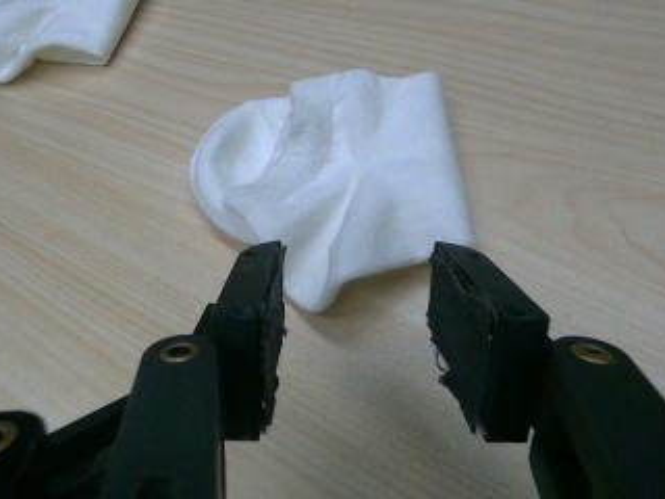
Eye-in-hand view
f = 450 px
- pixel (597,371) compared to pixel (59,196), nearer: pixel (597,371)
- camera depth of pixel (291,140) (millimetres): 164
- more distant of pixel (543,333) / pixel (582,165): pixel (582,165)
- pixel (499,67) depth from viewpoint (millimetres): 199
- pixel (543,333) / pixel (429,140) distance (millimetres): 105
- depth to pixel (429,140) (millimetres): 161
